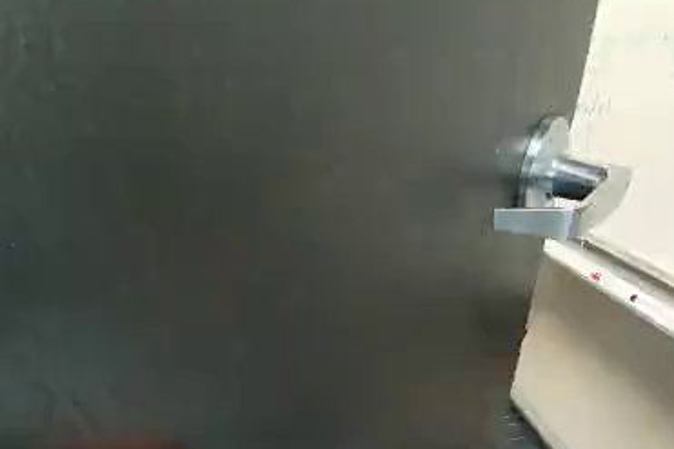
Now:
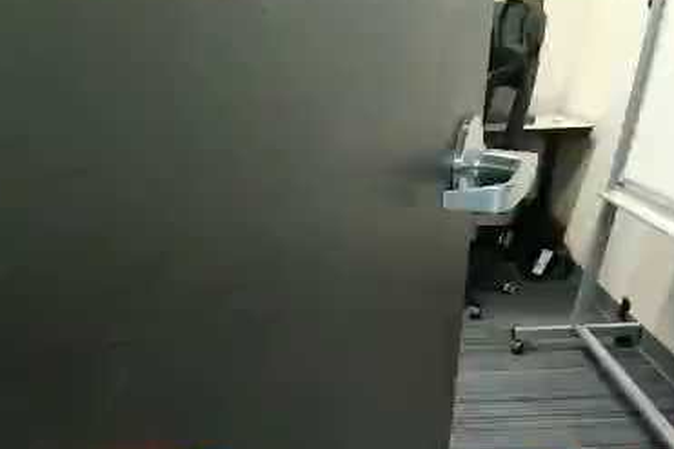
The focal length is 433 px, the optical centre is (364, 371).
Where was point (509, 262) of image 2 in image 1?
hidden
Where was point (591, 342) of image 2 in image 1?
hidden
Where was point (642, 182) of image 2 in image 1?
hidden
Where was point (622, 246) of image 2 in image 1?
hidden
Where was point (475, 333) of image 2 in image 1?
hidden
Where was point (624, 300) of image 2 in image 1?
hidden
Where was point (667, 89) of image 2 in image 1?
hidden
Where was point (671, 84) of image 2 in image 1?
hidden
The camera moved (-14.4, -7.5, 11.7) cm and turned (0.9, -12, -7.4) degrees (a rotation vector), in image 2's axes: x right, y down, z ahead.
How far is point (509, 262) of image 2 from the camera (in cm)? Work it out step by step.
Match in image 1: hidden, so can't triangulate
Depth by eye ≈ 275.9 cm
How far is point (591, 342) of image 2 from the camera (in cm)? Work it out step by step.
Match in image 1: hidden, so can't triangulate
Depth by eye ≈ 176.1 cm
